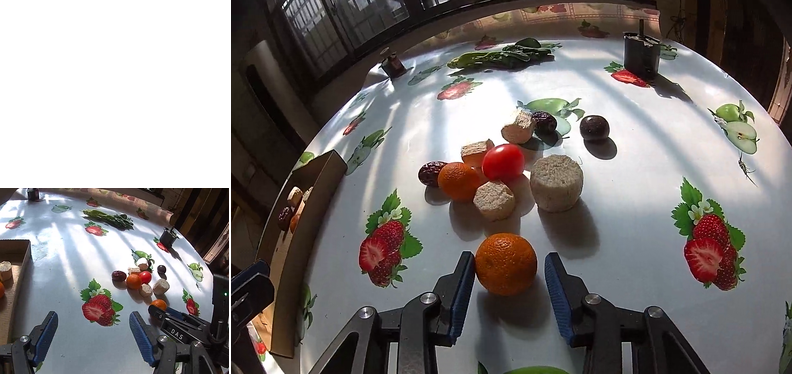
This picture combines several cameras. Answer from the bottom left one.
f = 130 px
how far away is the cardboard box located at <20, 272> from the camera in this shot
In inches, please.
6.3
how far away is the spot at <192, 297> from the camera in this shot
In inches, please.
13.1
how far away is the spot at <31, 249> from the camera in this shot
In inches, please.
9.4
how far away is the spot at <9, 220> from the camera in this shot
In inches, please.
10.9
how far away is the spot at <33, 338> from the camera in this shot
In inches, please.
2.5
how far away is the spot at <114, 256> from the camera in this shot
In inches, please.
12.3
